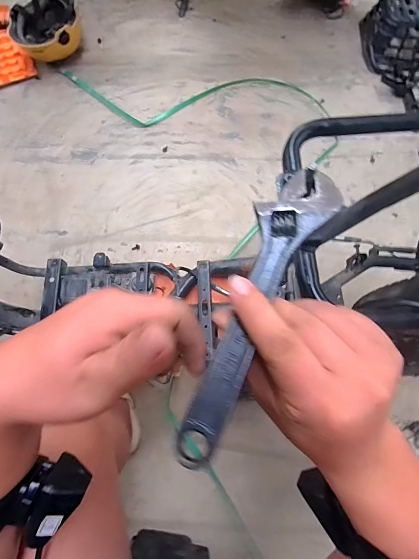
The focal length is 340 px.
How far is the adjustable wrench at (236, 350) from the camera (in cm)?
20.8
